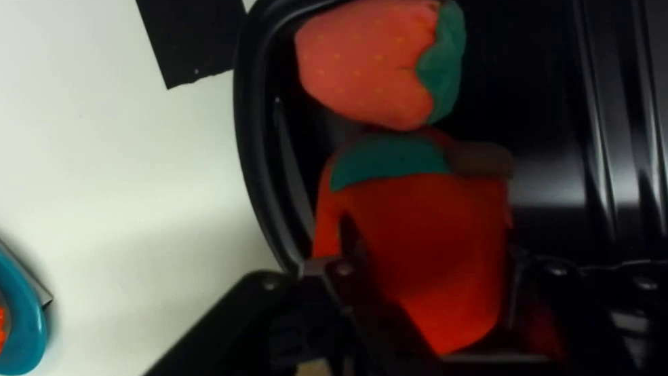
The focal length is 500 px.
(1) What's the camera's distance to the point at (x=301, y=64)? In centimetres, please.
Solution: About 16.7 centimetres.
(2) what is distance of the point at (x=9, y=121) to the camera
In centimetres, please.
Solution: About 26.3 centimetres.
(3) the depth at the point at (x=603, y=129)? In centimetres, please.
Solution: About 18.3 centimetres.
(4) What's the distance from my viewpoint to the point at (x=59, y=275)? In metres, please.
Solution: About 0.291 metres.
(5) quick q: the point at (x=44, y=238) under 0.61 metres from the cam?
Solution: Yes.
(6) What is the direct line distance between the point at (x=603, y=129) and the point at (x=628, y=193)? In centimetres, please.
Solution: About 2.6 centimetres.
